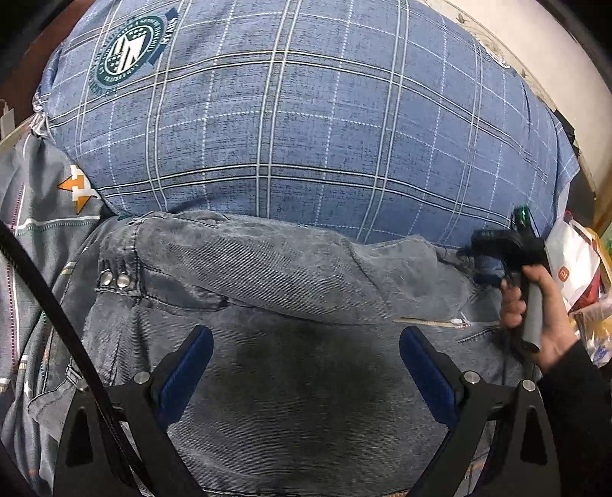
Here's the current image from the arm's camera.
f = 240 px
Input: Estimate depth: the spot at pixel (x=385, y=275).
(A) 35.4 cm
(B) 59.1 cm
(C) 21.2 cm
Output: C
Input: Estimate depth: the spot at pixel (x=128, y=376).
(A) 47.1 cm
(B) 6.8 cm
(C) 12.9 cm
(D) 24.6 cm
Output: C
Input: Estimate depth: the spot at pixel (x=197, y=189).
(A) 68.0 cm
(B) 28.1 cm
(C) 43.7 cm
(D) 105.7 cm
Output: B
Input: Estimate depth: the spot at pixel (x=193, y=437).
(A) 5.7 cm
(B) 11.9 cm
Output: B
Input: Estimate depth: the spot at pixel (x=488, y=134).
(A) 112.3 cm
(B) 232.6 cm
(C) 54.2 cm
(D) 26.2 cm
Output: D
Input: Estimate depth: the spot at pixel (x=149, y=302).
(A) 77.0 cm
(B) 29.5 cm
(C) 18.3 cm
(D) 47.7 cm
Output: C
